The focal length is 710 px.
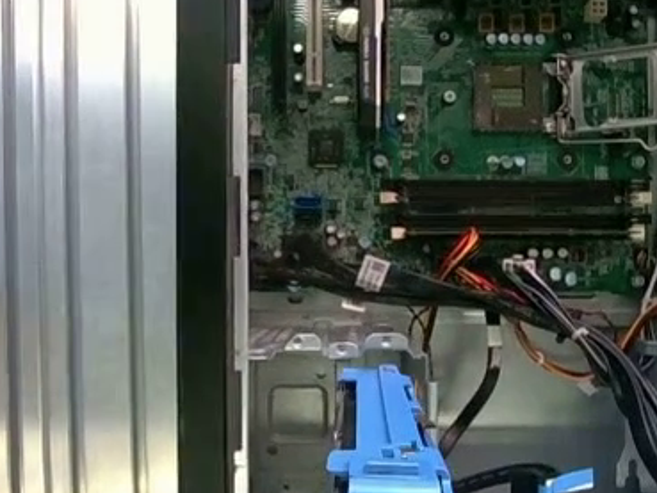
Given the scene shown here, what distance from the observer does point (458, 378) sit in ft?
1.451

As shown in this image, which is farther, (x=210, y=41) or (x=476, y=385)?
(x=476, y=385)

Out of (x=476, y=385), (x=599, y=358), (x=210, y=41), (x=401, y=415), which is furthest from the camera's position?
(x=476, y=385)

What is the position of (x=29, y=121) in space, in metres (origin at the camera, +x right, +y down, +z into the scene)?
(-0.189, -0.079, 0.451)

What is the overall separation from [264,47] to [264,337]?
7.28 inches

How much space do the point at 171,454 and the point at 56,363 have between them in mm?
93

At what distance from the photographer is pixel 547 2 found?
0.430m

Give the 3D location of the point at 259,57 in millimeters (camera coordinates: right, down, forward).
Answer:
(-42, -114, 433)

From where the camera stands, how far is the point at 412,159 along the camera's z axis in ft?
1.409

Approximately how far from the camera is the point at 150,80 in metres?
0.451

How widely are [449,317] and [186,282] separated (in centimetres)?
21.5

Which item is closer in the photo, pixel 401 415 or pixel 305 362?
pixel 401 415

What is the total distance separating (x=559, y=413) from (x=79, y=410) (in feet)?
1.000

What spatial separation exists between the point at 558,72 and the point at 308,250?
0.189 meters

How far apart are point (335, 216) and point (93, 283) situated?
0.160m

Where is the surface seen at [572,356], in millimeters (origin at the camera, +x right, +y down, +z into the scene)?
(153, 69, 438)

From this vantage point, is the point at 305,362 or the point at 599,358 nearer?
the point at 599,358

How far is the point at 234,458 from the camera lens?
277 millimetres

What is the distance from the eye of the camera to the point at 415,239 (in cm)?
42.2

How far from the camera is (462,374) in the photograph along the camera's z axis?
442 millimetres

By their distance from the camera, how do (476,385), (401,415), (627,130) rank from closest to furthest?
(401,415)
(627,130)
(476,385)

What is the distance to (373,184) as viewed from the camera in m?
0.430

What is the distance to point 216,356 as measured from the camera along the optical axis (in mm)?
272
